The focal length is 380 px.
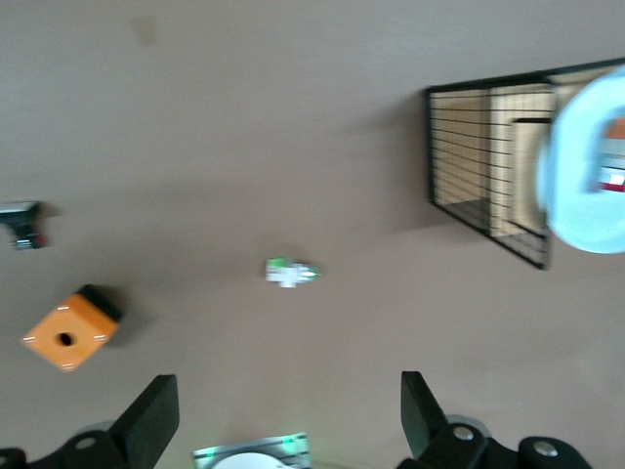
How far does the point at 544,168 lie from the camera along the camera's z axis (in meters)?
0.390

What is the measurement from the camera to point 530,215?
41.5 centimetres

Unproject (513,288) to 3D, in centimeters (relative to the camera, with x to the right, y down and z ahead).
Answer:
(31.9, 8.0, 60.7)

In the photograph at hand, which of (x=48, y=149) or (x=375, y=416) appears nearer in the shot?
(x=48, y=149)

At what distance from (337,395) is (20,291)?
503 millimetres

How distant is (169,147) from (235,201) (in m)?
0.108

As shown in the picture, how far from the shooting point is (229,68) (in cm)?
45.7

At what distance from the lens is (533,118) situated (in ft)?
1.172

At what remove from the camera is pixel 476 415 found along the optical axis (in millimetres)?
693

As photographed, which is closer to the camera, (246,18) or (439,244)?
(246,18)

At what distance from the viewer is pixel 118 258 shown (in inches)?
20.58

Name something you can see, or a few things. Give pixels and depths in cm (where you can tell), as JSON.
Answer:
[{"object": "orange block", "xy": [69, 330], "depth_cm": 47.8}, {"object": "plate", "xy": [581, 195], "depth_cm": 39.3}, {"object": "rack", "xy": [487, 166]}]

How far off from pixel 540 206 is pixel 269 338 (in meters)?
0.413

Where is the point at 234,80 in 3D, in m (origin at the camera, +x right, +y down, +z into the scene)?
(-0.099, -0.194, 0.462)

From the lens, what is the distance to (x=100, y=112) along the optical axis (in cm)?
45.9

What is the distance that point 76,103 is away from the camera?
1.484 ft

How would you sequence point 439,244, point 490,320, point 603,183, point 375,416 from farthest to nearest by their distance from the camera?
point 375,416, point 490,320, point 439,244, point 603,183

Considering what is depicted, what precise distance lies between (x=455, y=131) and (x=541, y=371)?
1.561ft
